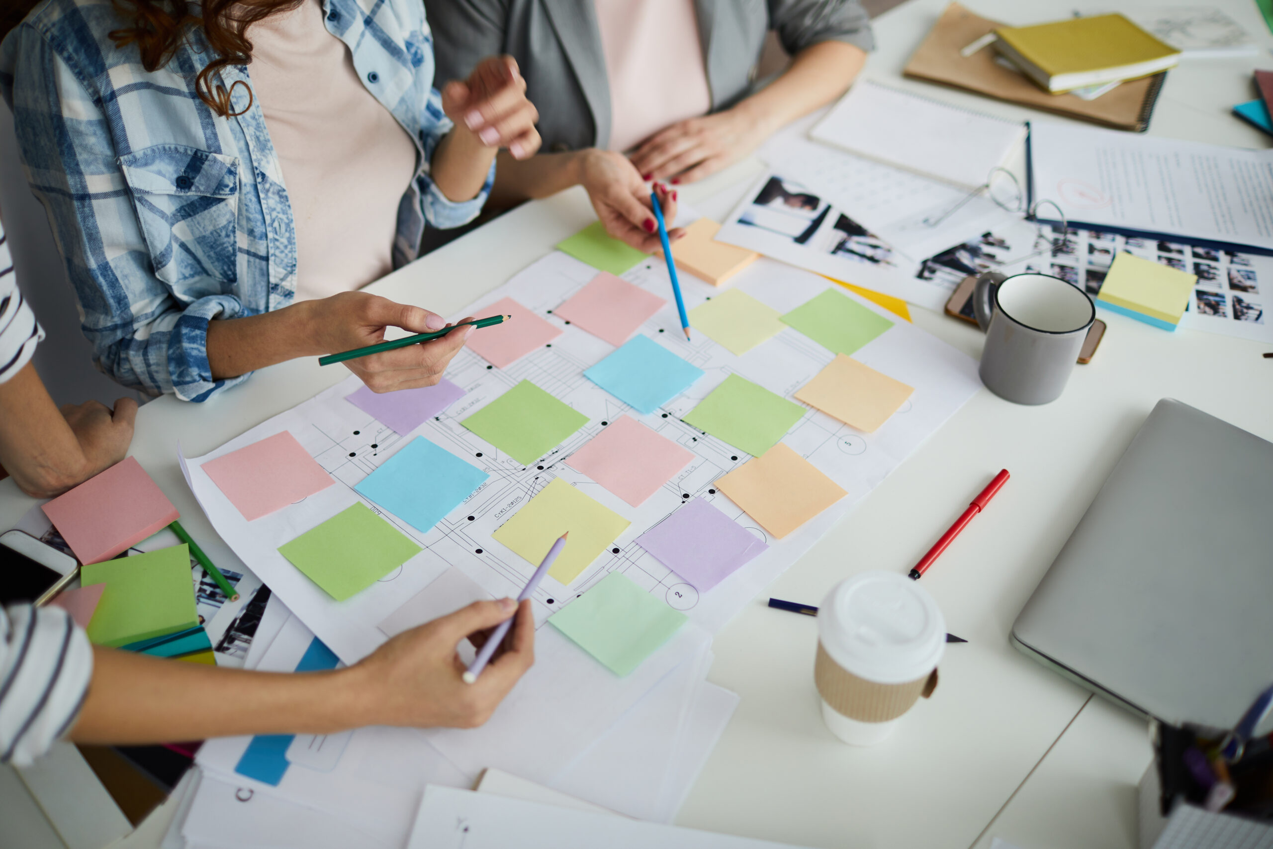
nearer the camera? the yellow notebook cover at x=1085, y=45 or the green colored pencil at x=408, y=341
green colored pencil
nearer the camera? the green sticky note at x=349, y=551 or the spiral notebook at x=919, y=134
green sticky note
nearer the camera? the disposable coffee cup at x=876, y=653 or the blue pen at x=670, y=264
disposable coffee cup
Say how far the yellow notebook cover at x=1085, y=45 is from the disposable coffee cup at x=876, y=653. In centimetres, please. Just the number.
93
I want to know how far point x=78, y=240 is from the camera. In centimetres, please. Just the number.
76
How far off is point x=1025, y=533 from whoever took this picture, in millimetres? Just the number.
716
